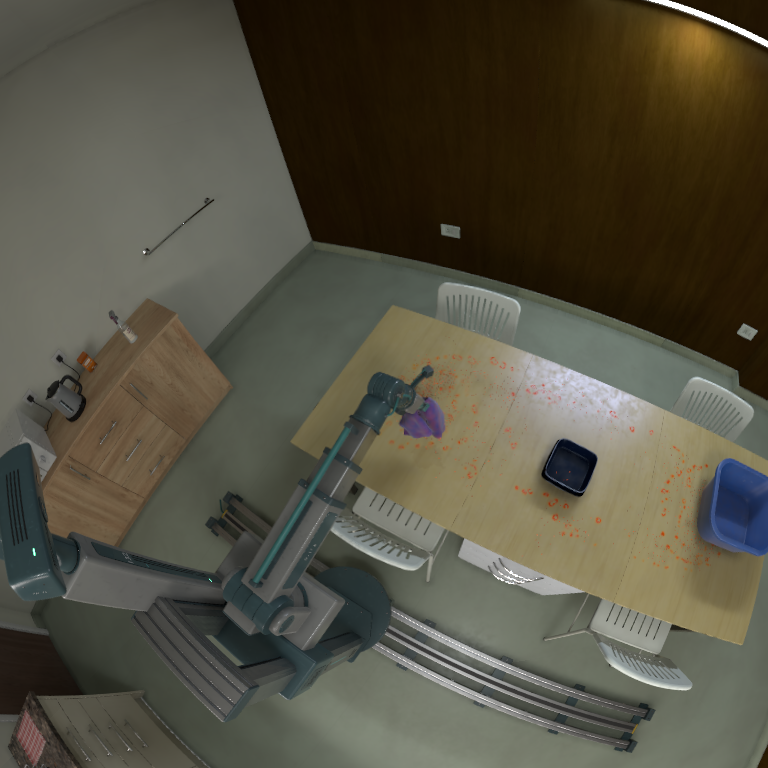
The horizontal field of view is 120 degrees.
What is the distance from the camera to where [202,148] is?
193.0 centimetres

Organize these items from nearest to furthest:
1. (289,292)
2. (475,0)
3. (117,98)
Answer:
(475,0) < (117,98) < (289,292)

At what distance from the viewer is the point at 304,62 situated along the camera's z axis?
1.738 meters

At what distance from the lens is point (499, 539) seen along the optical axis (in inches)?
42.94

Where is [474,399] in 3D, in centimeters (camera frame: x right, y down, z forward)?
(34.9, 6.0, 138.9)

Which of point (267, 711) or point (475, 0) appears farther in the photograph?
point (267, 711)

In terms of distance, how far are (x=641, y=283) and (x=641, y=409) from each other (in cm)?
122.5

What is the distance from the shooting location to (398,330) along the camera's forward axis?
1636 mm

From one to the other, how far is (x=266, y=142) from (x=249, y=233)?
760mm

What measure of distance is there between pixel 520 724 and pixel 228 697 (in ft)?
5.314

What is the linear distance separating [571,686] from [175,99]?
402.5cm

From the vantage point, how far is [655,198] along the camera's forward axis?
146.8cm

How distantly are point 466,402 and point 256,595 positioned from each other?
3.288 ft

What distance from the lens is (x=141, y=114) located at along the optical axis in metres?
1.440

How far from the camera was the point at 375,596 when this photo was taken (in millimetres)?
1483

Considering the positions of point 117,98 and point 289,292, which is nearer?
point 117,98

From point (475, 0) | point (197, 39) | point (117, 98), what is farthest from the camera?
point (197, 39)

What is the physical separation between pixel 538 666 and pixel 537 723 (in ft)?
1.056

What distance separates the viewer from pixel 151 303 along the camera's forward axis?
2.021m

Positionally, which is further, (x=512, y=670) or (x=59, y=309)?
(x=59, y=309)

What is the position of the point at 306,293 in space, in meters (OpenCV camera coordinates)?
(-0.659, -0.770, 3.020)

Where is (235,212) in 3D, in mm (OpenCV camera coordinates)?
(-1127, -1302, 2431)

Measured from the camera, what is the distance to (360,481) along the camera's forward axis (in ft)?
4.198
